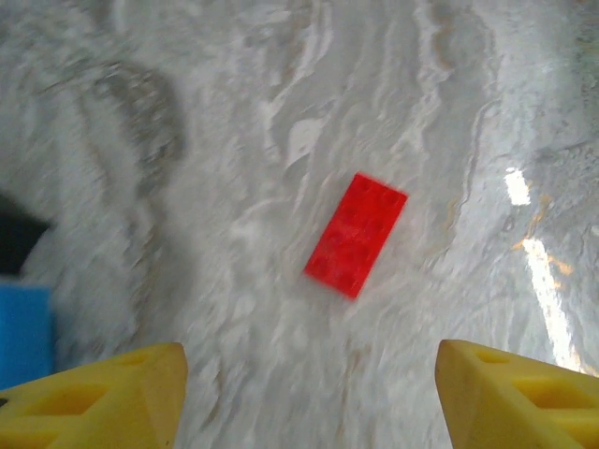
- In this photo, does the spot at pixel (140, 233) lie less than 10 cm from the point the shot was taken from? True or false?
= False.
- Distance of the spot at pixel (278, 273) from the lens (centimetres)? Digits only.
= 21.9
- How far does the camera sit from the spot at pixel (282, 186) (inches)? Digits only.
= 9.1
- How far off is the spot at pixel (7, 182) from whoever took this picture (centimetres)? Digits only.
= 27.5
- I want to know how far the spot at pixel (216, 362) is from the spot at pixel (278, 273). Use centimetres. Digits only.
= 6.3
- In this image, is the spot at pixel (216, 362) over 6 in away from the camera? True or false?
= True.
